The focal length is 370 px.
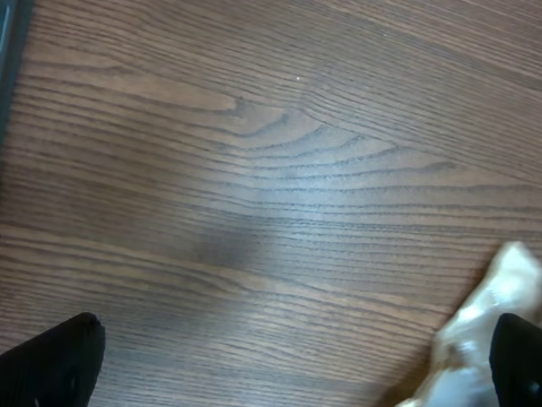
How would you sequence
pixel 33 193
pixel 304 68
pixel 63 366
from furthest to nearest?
pixel 304 68 → pixel 33 193 → pixel 63 366

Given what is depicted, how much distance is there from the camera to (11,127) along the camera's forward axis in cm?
25.0

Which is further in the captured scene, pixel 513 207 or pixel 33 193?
pixel 513 207

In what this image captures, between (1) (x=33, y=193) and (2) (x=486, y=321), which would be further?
(2) (x=486, y=321)

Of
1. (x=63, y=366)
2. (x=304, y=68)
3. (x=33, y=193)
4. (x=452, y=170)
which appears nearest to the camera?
(x=63, y=366)

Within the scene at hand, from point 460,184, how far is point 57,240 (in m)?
0.31

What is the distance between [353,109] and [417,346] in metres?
0.20

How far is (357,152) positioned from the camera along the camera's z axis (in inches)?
11.29

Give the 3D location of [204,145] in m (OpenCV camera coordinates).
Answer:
(-0.047, -0.042, 0.269)

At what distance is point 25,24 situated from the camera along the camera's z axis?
24.5cm

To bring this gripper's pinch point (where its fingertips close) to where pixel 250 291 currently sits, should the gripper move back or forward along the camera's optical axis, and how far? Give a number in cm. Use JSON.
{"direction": "forward", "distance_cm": 18.1}

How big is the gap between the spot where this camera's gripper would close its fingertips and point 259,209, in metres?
0.18

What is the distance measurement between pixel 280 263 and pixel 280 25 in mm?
180

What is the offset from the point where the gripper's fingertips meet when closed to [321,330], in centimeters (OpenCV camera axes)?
(3.5, 6.5, 18.9)

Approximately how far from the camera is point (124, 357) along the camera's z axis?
26.3 cm

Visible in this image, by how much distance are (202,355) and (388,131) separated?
0.22m

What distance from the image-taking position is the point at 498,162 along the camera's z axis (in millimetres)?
306

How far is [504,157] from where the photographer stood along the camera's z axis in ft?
1.01

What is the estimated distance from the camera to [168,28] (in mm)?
264

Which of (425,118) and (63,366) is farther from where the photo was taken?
(425,118)

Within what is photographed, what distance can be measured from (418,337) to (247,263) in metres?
0.16

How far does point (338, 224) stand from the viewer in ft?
0.94

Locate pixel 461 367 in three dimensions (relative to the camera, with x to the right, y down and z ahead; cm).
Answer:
(16.3, 14.1, 30.2)

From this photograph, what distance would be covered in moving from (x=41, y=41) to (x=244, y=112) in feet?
0.47

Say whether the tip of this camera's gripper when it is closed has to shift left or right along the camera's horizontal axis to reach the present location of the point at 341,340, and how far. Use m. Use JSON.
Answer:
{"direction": "right", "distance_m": 0.052}

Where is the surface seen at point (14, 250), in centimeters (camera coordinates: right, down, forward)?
(-17.1, 3.1, 25.2)

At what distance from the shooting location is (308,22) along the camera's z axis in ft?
0.92
